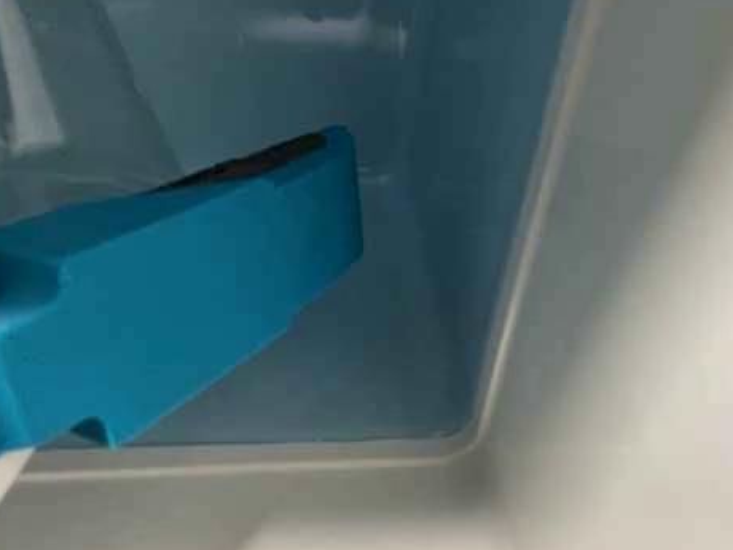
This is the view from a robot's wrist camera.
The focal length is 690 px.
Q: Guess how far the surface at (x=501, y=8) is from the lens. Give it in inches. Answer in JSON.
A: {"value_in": 6.3}
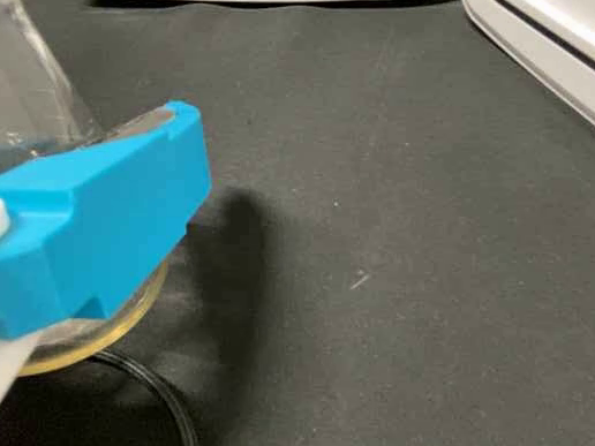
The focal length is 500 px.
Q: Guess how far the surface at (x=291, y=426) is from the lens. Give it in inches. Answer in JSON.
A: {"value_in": 6.3}
